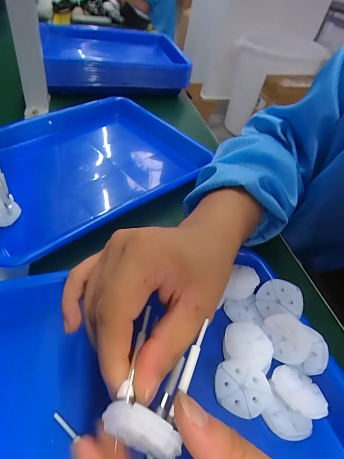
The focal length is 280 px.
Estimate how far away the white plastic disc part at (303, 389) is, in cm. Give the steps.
Endpoints: (275, 368), (325, 416)
True span: about 5.2 cm
Span in the image = sqrt((325 - 275)^2 + (416 - 368)^2) = 69 px
Depth = focal length * true span / span in the image = 280 * 5.2 / 69 = 21.1 cm
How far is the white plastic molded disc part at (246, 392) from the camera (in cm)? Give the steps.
Endpoints: (243, 360), (243, 418)
True span: about 4.4 cm
Span in the image = 418 - 360 = 58 px
Depth = focal length * true span / span in the image = 280 * 4.4 / 58 = 21.2 cm
